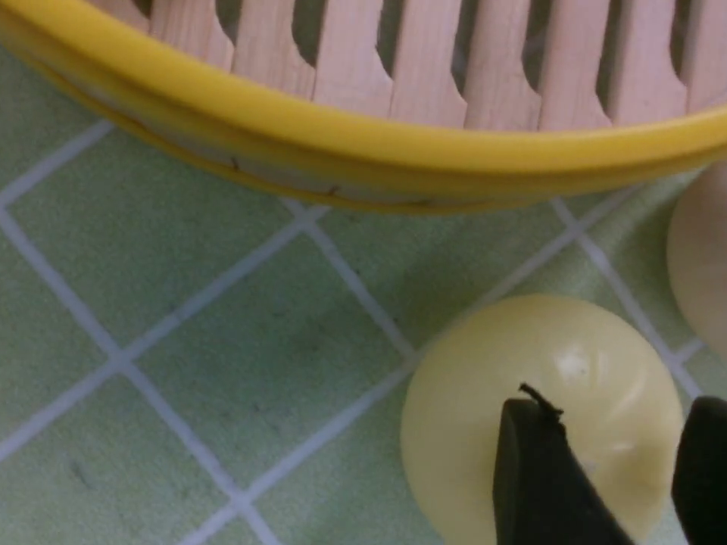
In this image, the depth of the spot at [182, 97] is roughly 8.2 cm.
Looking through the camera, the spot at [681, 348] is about 16.4 cm away.
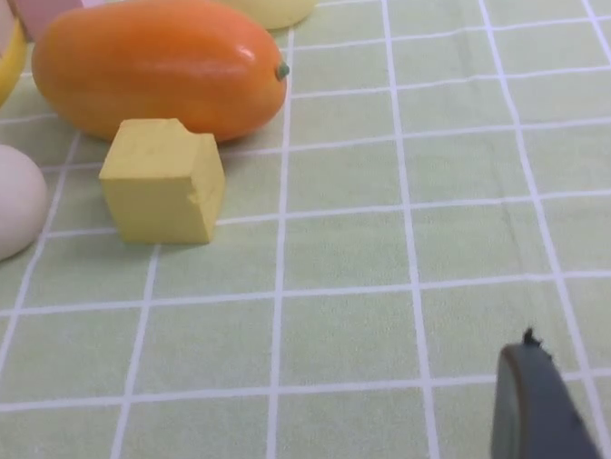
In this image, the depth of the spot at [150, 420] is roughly 26.1 cm.
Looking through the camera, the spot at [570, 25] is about 37.8 cm away.
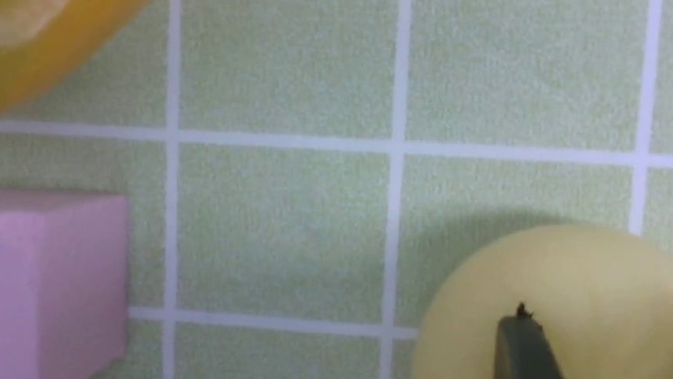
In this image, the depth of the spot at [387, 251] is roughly 14.7 cm.
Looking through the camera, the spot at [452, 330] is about 12.5 cm away.
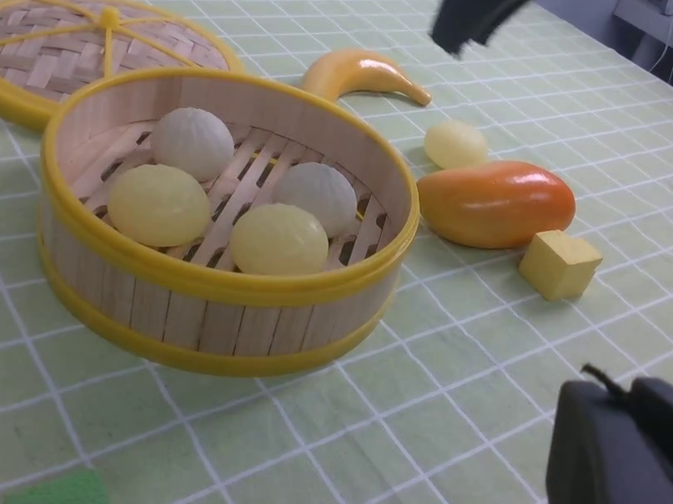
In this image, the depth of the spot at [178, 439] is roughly 36.0 cm.
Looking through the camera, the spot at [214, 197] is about 47.2 cm away.
